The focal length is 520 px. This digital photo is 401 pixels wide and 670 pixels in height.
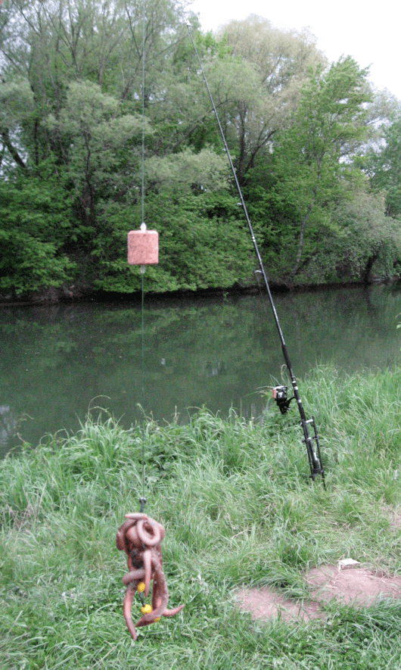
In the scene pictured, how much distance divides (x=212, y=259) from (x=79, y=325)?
25.1 feet

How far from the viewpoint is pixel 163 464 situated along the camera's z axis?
4.27m

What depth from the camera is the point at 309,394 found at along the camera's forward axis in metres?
5.26

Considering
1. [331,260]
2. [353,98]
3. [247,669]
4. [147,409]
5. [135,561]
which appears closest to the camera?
[135,561]

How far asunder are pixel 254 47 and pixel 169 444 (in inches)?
888

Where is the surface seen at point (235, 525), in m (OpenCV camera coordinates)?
(0.20, 1.09, 3.01)

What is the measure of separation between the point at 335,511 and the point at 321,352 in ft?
23.3

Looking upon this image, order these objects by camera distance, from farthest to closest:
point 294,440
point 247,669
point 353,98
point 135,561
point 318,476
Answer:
point 353,98
point 294,440
point 318,476
point 247,669
point 135,561

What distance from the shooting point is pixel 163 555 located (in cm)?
257

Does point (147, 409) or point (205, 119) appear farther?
point (205, 119)

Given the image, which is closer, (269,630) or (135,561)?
(135,561)

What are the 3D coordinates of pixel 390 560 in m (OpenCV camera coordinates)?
(0.92, 1.09, 2.53)

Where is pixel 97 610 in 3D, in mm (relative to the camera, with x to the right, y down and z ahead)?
(-435, 1161, 2201)

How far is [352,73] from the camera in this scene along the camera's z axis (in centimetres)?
1906

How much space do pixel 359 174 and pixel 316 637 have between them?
21.5m

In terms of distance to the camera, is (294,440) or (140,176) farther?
(140,176)

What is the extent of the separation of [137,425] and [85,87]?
36.8 ft

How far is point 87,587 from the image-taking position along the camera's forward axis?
2.36 metres

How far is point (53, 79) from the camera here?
597 inches

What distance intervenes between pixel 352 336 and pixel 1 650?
10904 mm

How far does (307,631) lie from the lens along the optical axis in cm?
208

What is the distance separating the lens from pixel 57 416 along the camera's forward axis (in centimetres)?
652

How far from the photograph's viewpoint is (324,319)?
1469 cm
